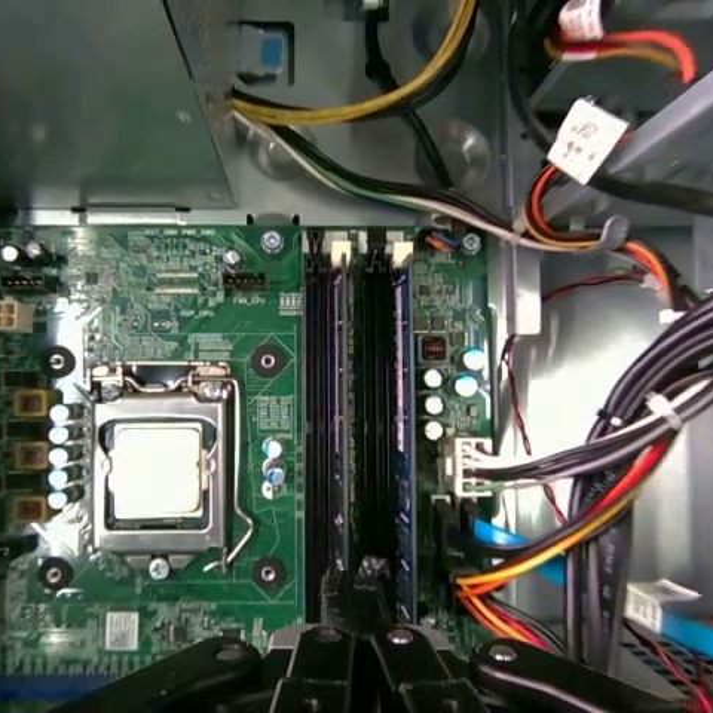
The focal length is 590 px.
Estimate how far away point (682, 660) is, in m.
0.175
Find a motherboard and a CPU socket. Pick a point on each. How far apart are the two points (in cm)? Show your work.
Motherboard: at (125, 437), depth ≈ 20.3 cm
CPU socket: at (164, 416), depth ≈ 20.5 cm
Offset in the image plane ≈ 1.5 cm
Depth offset = 20.5 − 20.3 = 0.2 cm
Total distance = √(offset in the image plane² + depth offset²) = √(1.5² + 0.2²) = 1.5 cm
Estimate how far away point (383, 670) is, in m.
0.096
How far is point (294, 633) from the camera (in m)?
0.108
